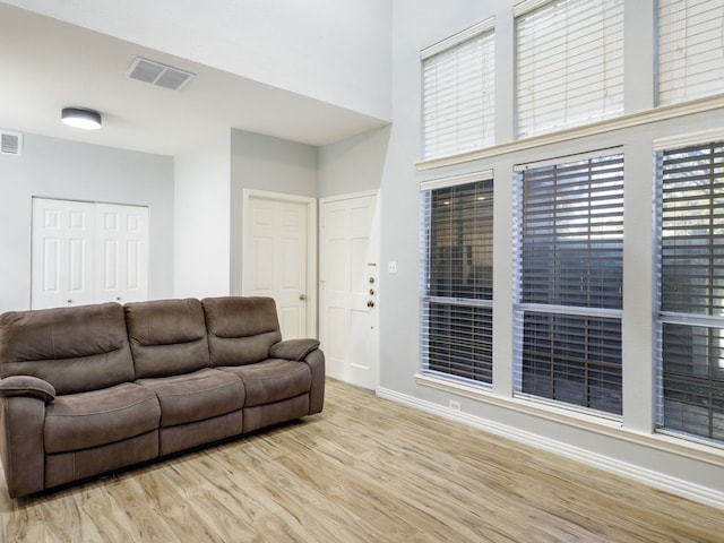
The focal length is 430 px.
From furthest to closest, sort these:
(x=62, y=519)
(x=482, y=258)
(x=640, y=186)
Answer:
(x=482, y=258)
(x=640, y=186)
(x=62, y=519)

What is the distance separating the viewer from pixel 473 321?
11.8 feet

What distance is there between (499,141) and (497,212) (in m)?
0.55

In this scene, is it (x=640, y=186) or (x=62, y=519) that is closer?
(x=62, y=519)

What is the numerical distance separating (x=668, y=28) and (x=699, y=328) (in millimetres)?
1803

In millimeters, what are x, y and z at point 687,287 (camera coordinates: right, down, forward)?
(1908, 96, 2496)

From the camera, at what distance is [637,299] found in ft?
8.63

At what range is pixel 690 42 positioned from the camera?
2.49 m

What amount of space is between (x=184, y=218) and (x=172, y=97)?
199 centimetres

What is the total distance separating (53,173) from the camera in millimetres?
4656

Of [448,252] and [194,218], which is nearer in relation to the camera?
[448,252]

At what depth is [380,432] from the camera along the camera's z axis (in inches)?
133

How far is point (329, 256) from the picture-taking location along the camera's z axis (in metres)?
4.93

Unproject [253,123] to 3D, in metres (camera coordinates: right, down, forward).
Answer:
(-1.07, -1.46, 4.21)

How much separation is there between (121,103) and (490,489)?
162 inches

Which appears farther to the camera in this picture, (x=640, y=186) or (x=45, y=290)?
(x=45, y=290)

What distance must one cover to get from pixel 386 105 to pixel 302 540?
3.61 metres

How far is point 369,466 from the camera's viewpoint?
2.79 m

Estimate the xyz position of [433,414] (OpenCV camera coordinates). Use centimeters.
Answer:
(64, 127, 378)

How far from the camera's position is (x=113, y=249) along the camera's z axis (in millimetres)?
5102

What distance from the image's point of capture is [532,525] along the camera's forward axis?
2.17 metres

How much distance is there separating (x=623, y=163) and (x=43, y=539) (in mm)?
3798

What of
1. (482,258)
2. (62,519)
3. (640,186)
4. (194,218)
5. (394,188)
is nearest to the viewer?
(62,519)
